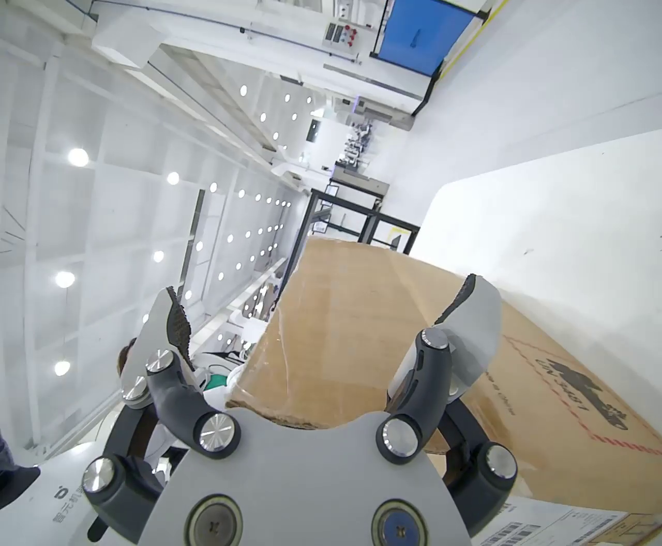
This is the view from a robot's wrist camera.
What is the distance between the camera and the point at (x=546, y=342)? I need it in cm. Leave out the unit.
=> 21.5
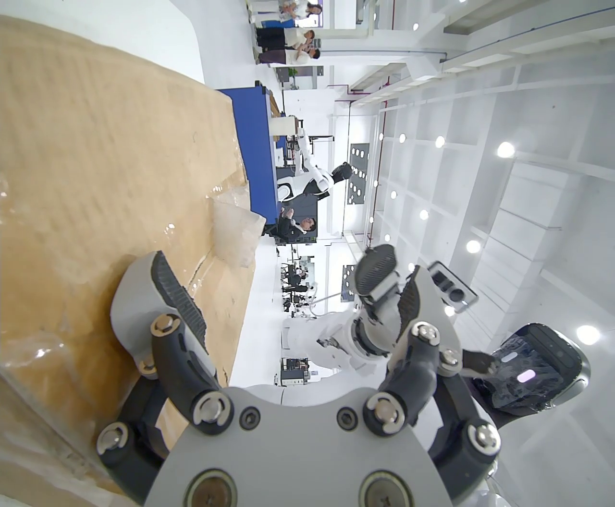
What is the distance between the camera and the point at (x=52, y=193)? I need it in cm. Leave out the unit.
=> 6.2
